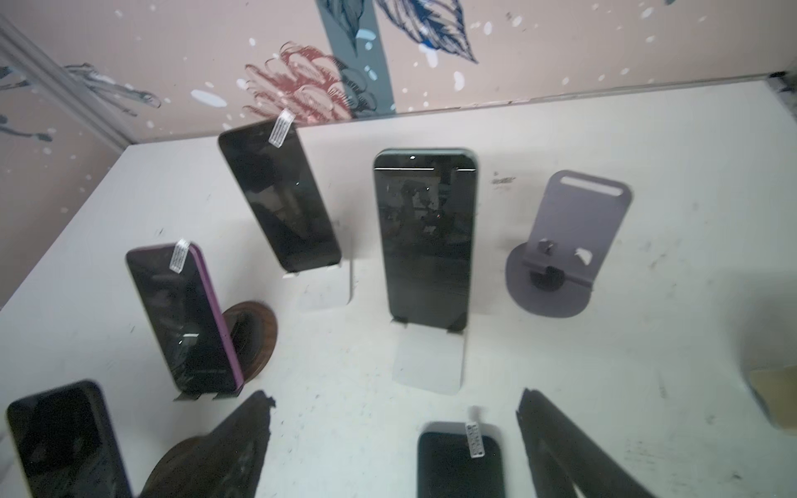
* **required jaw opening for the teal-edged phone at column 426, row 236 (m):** 0.07
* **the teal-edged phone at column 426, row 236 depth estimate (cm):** 21
